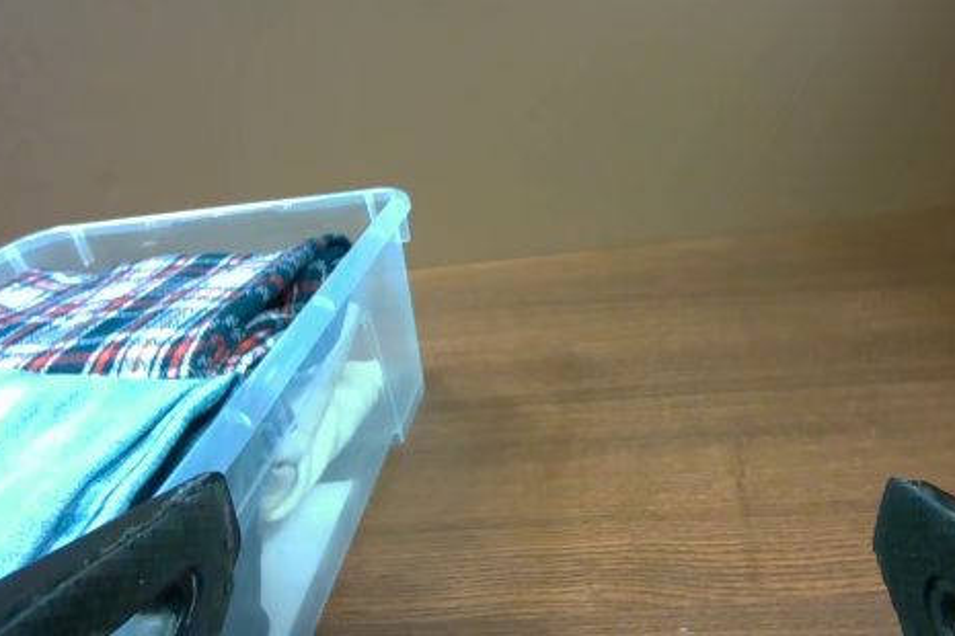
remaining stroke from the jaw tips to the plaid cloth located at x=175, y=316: 206 mm
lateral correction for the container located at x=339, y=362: left
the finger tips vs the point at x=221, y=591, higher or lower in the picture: higher
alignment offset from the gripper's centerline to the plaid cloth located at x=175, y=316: left 193 mm; down 84 mm
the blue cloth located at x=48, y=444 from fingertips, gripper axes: left 182 mm; down 80 mm; forward 108 mm
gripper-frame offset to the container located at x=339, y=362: left 111 mm; down 101 mm; forward 193 mm
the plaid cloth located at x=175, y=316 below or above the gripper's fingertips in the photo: above
